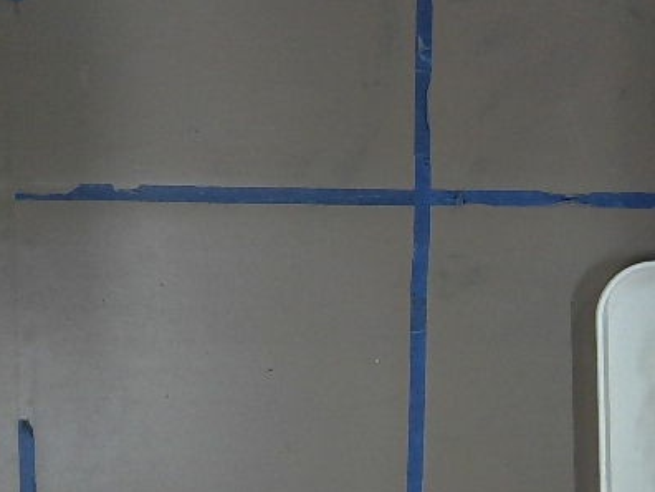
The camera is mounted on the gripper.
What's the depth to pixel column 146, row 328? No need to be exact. Roughly 48 centimetres from the viewpoint.
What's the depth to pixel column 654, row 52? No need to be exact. Roughly 47 centimetres from the viewpoint.
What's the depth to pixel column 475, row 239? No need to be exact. Roughly 48 centimetres from the viewpoint.
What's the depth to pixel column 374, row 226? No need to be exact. Roughly 48 centimetres from the viewpoint.
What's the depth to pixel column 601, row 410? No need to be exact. Roughly 47 centimetres from the viewpoint.
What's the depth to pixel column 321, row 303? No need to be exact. Roughly 48 centimetres from the viewpoint.
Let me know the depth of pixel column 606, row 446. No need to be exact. Roughly 48 centimetres.
